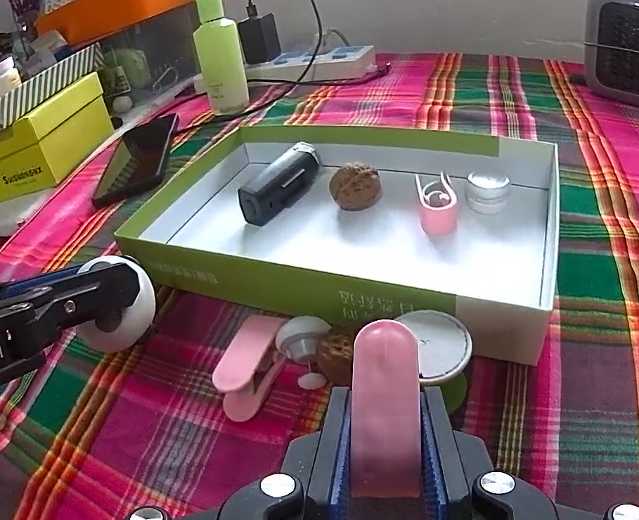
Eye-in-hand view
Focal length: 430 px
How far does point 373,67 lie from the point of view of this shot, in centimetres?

About 52 cm.

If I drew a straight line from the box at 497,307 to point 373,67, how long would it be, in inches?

About 18 in.

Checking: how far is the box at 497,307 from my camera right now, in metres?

About 0.15 m.

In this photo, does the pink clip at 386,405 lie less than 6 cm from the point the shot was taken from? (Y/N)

N.

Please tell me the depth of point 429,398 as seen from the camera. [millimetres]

About 107 mm.

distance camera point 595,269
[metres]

About 0.20 m.

